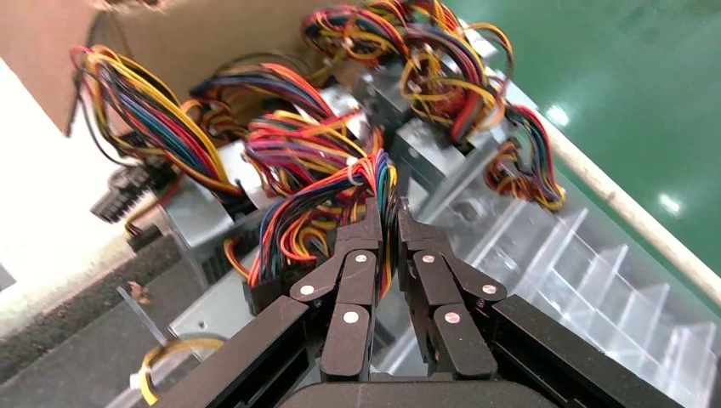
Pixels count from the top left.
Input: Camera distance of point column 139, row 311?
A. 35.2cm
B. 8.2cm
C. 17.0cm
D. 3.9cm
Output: A. 35.2cm
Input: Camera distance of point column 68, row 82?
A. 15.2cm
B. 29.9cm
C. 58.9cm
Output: B. 29.9cm
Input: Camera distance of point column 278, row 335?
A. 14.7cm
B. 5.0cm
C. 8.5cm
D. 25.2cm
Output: C. 8.5cm
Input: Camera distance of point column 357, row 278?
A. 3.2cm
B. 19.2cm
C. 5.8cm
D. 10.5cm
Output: D. 10.5cm
